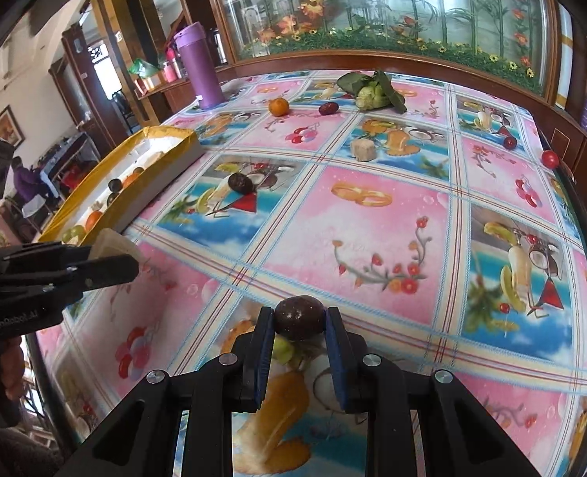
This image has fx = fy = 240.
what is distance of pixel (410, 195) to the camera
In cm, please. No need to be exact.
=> 19 cm.
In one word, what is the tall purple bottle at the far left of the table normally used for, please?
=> Drinking
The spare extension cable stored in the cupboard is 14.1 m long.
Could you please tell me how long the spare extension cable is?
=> 14.1 m long
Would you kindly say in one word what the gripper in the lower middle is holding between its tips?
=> Fruit
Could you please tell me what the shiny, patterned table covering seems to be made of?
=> It seems to be made of glossy plastic or vinyl.
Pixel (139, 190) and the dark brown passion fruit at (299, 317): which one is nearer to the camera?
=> The dark brown passion fruit at (299, 317).
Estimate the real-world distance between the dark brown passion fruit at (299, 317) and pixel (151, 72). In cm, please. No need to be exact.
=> 218 cm.
